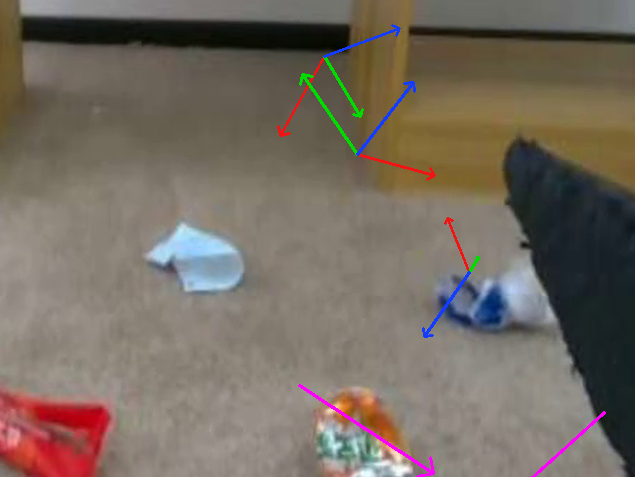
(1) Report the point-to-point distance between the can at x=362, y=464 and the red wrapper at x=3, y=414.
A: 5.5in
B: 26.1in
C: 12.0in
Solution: C
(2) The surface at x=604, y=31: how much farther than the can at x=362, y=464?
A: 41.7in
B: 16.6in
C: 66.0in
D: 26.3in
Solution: A
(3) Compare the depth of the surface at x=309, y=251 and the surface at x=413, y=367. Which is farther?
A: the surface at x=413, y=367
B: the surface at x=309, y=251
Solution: B
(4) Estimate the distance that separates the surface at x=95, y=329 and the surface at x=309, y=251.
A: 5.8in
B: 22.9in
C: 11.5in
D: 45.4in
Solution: C
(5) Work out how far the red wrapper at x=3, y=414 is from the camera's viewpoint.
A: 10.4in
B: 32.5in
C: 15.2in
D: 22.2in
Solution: D
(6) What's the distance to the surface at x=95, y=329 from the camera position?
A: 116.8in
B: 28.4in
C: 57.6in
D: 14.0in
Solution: B
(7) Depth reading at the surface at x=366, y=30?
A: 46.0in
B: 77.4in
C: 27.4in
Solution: A
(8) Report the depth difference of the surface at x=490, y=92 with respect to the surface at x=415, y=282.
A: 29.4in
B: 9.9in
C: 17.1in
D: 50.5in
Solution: B
